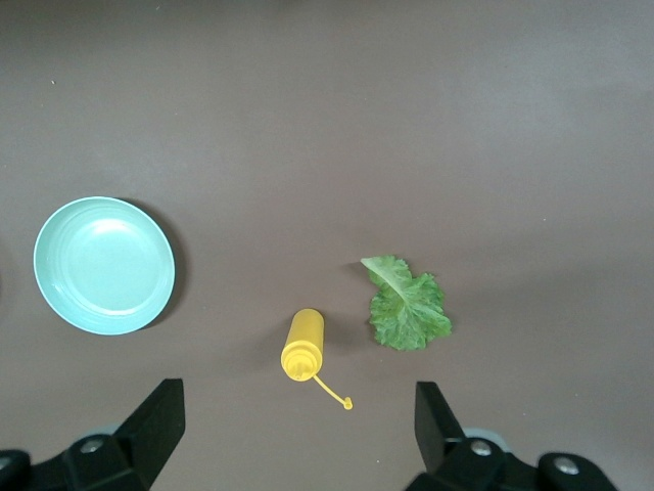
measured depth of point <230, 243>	57.4 cm
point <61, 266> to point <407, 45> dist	58.0 cm
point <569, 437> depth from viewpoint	61.9 cm
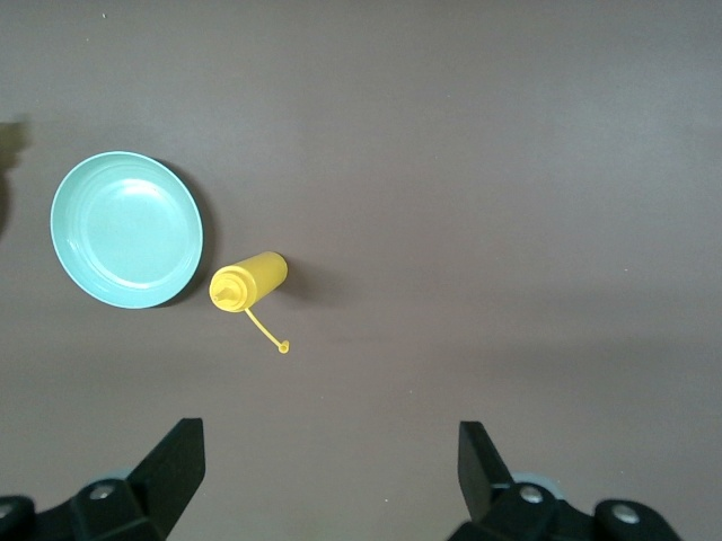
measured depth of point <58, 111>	55.4 cm
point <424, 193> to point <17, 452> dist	70.2 cm
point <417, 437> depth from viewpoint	60.0 cm
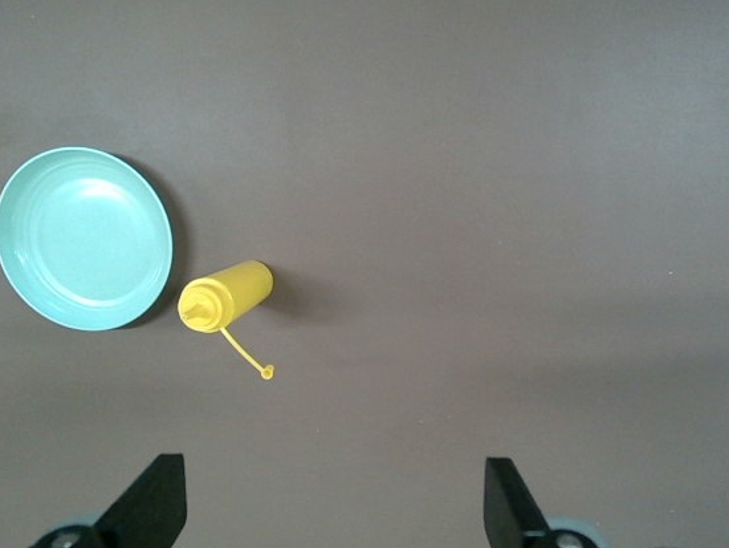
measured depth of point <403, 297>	56.4 cm
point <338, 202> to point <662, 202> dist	33.9 cm
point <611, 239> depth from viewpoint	53.8 cm
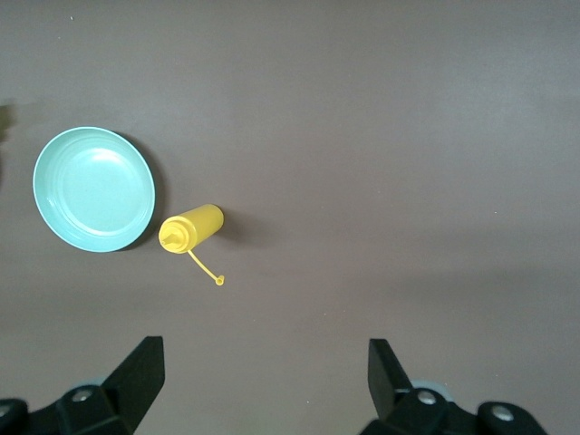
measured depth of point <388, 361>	12.6 cm
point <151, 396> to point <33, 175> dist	55.9 cm
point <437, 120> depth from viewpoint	52.6 cm
